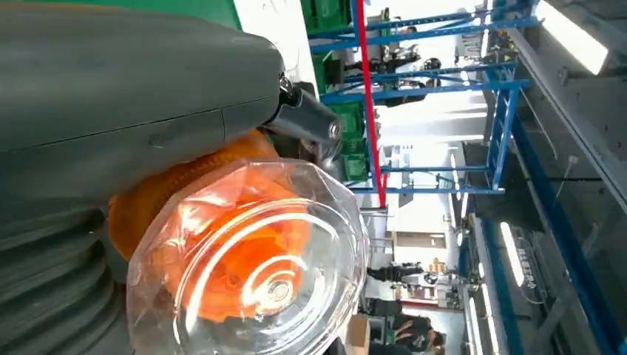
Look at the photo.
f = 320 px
- how far is it the spot at [310, 26] to the spot at [291, 69]
Options: 6 feet | 12 feet
- 6 feet
- Which of the spot at [291, 69] or the spot at [310, 26] is the shorter distance from the camera?
Options: the spot at [310, 26] | the spot at [291, 69]
- the spot at [291, 69]
